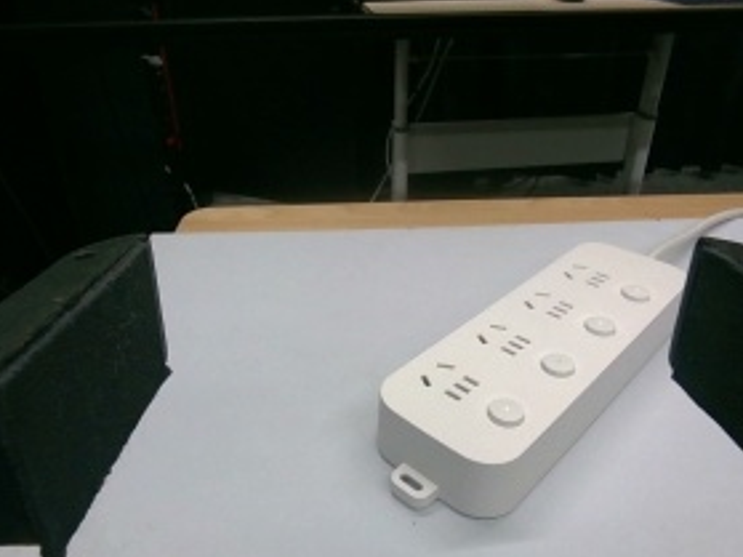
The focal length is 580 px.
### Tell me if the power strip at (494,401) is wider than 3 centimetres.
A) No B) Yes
B)

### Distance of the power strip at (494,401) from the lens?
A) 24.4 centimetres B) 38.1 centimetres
A)

